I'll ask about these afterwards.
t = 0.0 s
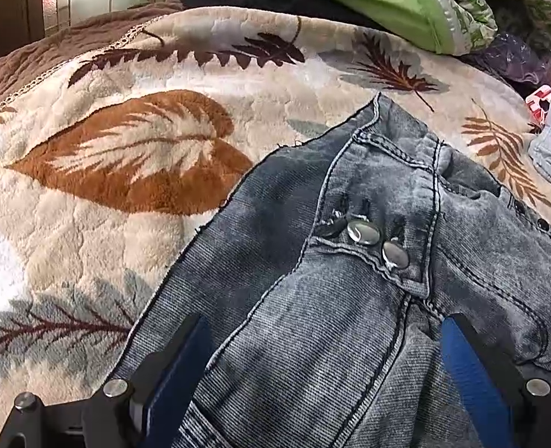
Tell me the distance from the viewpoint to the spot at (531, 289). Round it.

It's about 15 cm away.

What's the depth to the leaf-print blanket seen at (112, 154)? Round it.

19 cm, roughly.

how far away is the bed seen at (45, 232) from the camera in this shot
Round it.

It's about 16 cm away.

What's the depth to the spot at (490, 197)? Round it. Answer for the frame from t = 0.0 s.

17 cm.

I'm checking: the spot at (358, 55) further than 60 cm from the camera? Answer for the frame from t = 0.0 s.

no

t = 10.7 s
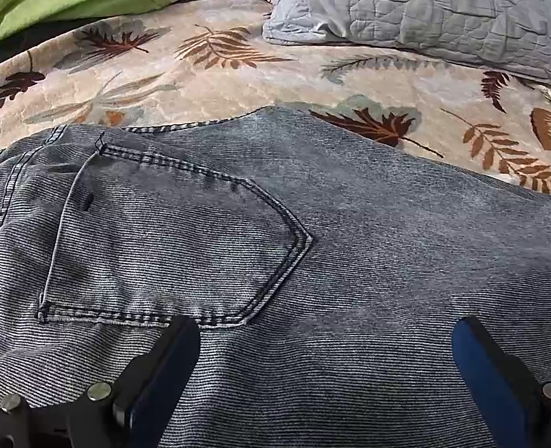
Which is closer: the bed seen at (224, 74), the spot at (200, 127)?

The spot at (200, 127) is the nearer one.

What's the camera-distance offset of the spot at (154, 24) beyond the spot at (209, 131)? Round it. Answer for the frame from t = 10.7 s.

Around 21 cm, I think.

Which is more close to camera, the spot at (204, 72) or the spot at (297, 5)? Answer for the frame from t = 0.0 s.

That's the spot at (204, 72).

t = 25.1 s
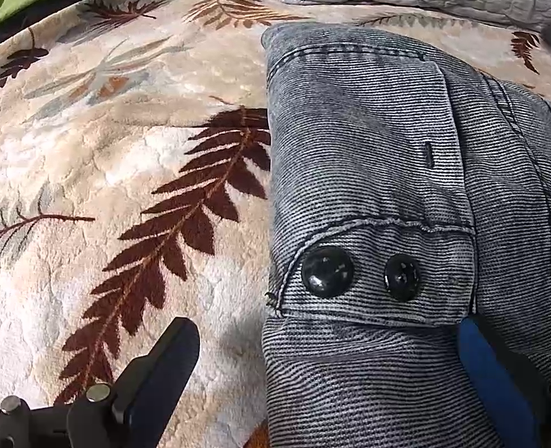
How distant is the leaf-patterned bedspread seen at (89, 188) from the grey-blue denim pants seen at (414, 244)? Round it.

That's roughly 17 cm.

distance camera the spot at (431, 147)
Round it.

Around 12 cm.

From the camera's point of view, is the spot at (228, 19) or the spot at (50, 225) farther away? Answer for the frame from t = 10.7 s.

The spot at (228, 19) is deeper.

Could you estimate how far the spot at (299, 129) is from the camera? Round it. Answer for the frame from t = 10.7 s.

It's 24 cm away.

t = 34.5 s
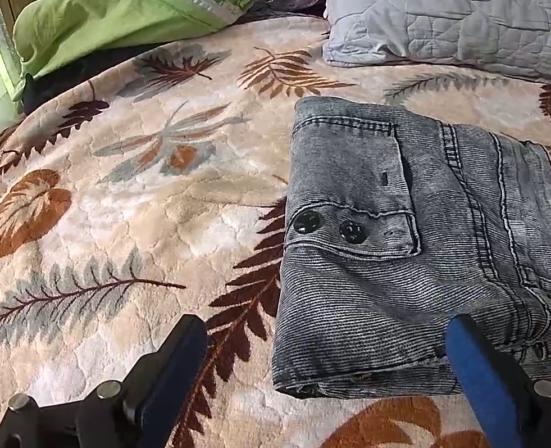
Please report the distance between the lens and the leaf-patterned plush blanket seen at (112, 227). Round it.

It's 26 cm away.

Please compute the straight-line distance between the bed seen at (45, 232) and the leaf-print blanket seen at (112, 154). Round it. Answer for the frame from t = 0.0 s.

The distance is about 6 cm.

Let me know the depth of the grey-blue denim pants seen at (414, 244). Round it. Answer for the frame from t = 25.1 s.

The grey-blue denim pants seen at (414, 244) sit about 10 cm away.

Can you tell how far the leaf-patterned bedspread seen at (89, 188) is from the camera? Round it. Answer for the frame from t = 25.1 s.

The leaf-patterned bedspread seen at (89, 188) sits about 18 cm away.

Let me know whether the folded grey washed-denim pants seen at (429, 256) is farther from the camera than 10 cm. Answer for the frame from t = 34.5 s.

yes

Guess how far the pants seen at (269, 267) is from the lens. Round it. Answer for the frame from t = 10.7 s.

It's about 17 cm away.

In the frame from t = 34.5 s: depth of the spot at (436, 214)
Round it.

I'd estimate 18 cm.

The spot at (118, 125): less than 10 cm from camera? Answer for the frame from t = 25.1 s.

no

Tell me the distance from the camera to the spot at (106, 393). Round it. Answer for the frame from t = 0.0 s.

About 7 cm.

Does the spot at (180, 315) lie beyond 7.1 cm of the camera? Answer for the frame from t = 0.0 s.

yes

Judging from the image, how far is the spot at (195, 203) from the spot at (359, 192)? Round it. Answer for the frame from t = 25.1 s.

I get 9 cm.

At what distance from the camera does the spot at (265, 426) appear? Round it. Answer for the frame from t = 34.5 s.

The depth is 16 cm.

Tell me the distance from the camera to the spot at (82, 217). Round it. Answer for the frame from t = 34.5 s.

Roughly 28 cm from the viewpoint.

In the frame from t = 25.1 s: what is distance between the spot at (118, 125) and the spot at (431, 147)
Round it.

Close to 19 cm.

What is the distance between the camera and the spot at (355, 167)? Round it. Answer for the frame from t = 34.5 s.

Approximately 21 cm.

